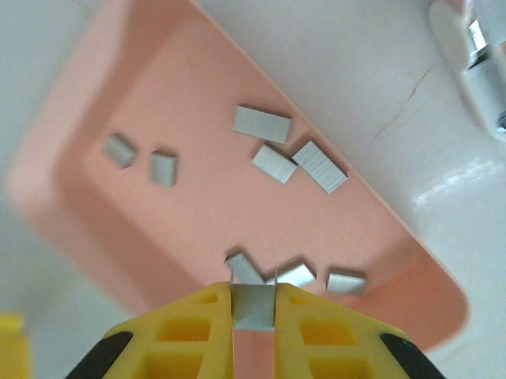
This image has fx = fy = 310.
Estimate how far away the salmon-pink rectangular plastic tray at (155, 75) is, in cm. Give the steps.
Real size ≈ 13.2 cm
Edges: (135, 312), (317, 130)
Apparent size = sqrt((317 - 135)^2 + (312 - 130)^2) = 257 px
Depth = focal length * real size / apparent size = 310 * 13.2 / 257 = 15.9 cm
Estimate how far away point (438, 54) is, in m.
0.12
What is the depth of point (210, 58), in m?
0.14
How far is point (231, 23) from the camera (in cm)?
13.6
